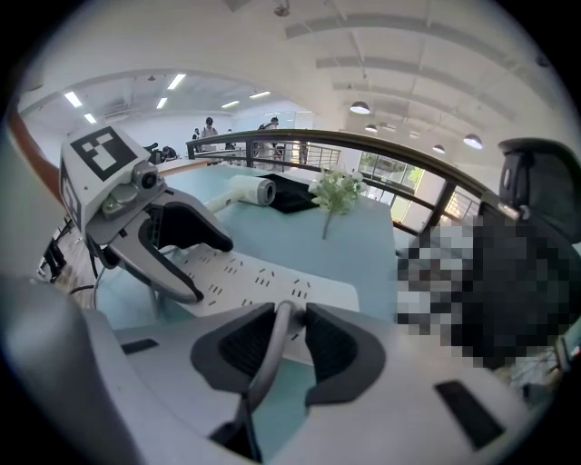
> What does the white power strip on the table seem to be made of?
Hard plastic
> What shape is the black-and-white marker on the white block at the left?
Square
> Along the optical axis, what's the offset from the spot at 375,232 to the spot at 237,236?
About -2.4 in.
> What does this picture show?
A fisheye view shows gripper jaws over a pale blue table holding a white power strip, a hair-dryer-like white object and a sprig of white flowers, in a bright indoor space.
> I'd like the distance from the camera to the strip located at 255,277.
About 5.9 in.
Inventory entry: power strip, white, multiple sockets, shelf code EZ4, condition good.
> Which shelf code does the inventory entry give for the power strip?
The shelf code given for the power strip is EZ4.
